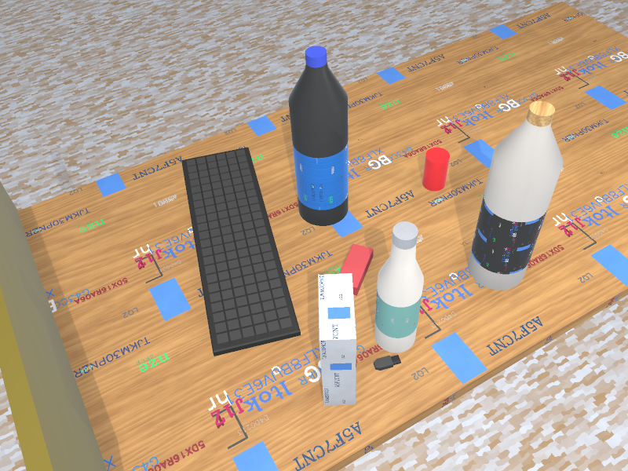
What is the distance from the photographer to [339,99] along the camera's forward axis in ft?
2.87

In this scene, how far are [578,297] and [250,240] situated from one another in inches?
20.56

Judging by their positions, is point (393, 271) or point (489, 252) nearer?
point (393, 271)

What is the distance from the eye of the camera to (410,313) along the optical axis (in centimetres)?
80.4

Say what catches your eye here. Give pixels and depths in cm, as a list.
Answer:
- USB stick (386, 362): 85.5 cm
- block (357, 264): 95.6 cm
- cylinder (436, 169): 104.8 cm
- bottle (399, 292): 76.8 cm

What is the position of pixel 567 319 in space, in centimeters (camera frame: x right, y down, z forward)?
(37.5, 12.4, 89.9)

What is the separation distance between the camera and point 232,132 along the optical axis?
1.22 metres

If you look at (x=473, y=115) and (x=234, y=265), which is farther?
(x=473, y=115)

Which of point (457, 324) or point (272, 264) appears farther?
point (272, 264)

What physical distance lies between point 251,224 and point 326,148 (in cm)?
20.4

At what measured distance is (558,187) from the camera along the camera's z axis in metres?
1.08

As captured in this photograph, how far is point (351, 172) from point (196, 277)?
0.35 meters

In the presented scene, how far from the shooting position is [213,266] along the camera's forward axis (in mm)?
974

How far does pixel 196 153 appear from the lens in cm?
118.6

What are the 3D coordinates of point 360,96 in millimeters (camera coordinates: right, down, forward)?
(99, -293, 1283)

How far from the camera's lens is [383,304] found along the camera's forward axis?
2.626 ft

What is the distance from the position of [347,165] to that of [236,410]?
0.42 metres

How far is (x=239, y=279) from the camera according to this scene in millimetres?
954
